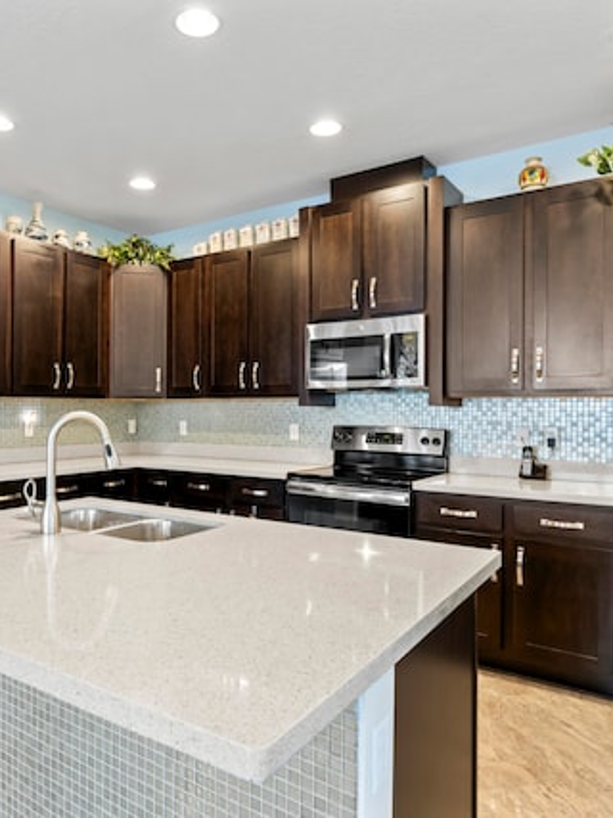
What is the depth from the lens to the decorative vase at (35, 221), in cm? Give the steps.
Opposite edges: (36, 201), (36, 240)
Real span parallel to the image plane ≈ 25.7 cm
Span in pixels = 240 - 201 = 39 px
Focal length ≈ 620 px
Depth = focal length · real span / span in pixels = 620 · 25.7 / 39 = 408.6 cm
